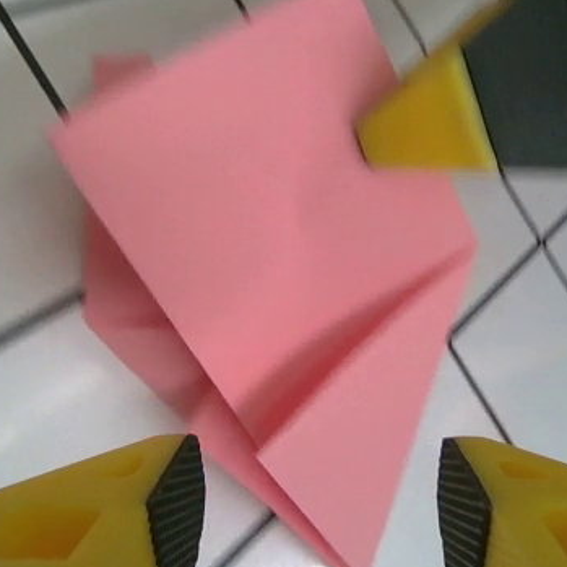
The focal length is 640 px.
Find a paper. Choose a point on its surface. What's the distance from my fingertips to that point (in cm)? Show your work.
Where the fingertips would meet: at (321, 465), depth ≈ 9.4 cm
Paper: at (268, 260), depth ≈ 18.6 cm
Ahead = object depth - fingertip depth = 18.6 - 9.4 = 9.2 cm
Right of the fingertips ≈ -1.4 cm
Down from the fingertips ≈ -2.6 cm
Distance = √(ahead² + right² + down²) = √(9.2² + (-1.4)² + (-2.6)²) = 9.7 cm
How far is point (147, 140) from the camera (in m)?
0.167
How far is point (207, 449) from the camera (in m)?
0.204
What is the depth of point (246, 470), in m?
0.206
